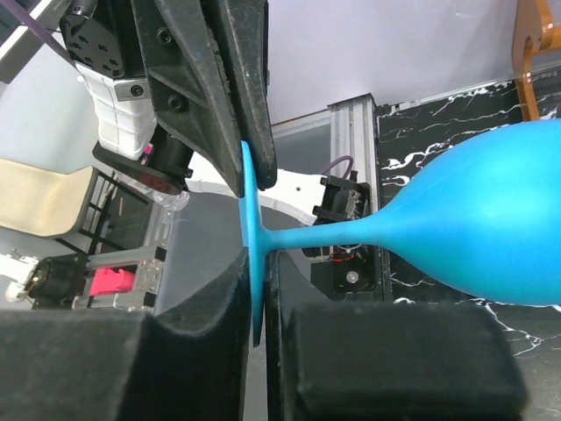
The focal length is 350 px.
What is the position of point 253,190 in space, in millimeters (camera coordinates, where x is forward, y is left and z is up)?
(121, 10, 8)

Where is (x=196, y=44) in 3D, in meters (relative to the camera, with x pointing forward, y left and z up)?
(0.121, 0.030, 0.060)

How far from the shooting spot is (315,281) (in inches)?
23.70

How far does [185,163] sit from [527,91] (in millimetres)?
523

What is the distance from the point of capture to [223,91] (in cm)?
12.2

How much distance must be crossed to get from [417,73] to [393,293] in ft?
1.371

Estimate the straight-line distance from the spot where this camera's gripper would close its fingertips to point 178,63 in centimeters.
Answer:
9.2

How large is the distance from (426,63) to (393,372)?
71.5 cm

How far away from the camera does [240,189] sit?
127mm

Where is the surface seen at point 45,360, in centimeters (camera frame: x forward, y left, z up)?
(3.1, 2.1, -1.3)

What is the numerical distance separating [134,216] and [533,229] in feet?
7.538

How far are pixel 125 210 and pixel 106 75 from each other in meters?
2.147

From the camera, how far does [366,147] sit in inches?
26.32

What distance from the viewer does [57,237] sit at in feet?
5.817

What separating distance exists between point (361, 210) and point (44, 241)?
2.004 meters

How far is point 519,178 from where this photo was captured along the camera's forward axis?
114 mm

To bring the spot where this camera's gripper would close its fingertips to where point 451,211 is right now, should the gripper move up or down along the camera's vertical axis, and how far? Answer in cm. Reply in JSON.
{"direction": "up", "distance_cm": 1.7}

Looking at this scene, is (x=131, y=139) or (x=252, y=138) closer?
(x=252, y=138)

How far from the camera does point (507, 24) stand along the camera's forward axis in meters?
0.547

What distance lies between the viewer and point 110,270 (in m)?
0.868

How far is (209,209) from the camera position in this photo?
81.2cm

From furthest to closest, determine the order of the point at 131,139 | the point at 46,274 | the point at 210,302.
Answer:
the point at 46,274
the point at 131,139
the point at 210,302

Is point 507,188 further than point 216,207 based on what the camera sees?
No

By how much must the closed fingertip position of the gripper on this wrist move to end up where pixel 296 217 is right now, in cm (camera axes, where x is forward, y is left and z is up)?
(35.6, -3.1, 1.2)

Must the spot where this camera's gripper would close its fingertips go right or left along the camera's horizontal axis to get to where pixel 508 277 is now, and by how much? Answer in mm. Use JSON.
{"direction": "right", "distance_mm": 87}

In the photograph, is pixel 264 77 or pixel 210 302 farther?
pixel 264 77

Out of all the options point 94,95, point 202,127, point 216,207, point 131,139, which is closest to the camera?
point 202,127
